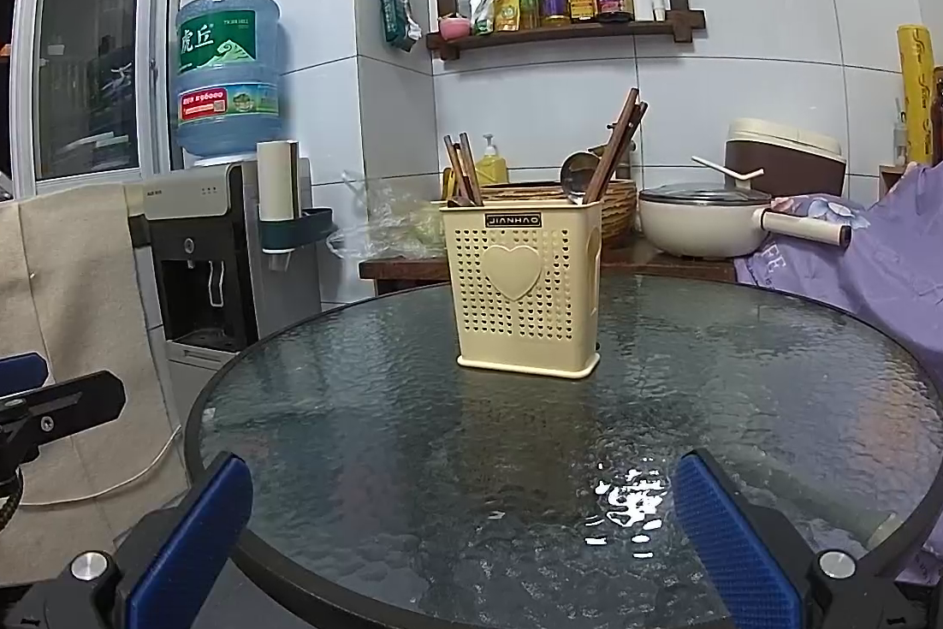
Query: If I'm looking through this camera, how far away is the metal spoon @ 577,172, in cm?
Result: Around 47.4 centimetres
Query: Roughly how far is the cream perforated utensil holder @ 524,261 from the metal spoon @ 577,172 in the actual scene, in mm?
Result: Around 101 millimetres
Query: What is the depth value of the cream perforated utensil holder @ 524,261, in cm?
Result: Around 46.0 centimetres
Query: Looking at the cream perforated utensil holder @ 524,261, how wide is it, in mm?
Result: Around 137 millimetres
